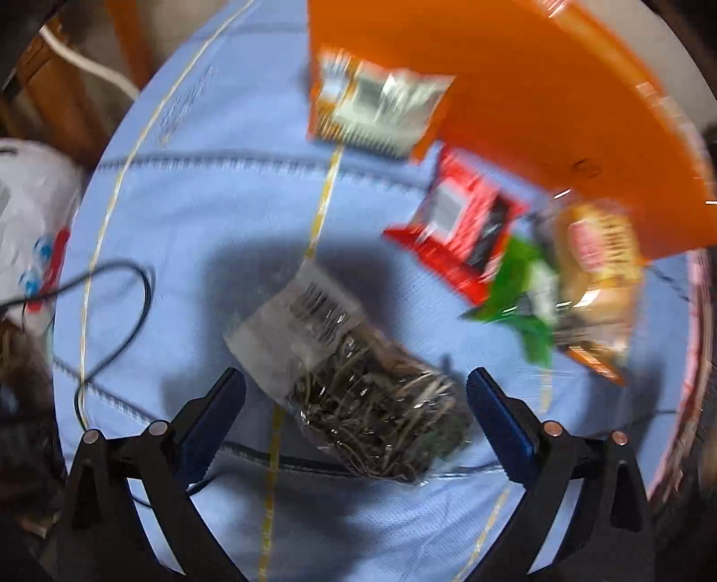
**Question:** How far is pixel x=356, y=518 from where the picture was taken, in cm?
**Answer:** Roughly 13 cm from the viewpoint.

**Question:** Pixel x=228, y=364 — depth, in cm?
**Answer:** 13 cm or so.

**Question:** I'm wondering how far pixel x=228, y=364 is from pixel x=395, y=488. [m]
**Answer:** It comes to 0.12 m.

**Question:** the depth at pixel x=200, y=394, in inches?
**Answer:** The depth is 5 in.

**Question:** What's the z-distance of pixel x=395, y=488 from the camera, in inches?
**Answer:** 5 in or so.

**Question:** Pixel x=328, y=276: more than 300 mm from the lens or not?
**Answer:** No

